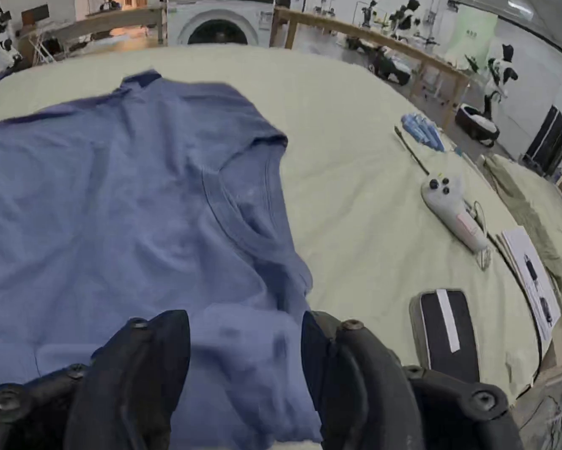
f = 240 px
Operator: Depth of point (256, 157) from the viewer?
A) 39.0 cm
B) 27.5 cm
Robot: B)
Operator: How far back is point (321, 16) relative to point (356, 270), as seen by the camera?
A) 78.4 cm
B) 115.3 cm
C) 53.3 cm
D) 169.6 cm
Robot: A)
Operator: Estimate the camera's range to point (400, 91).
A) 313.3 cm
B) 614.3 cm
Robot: A)
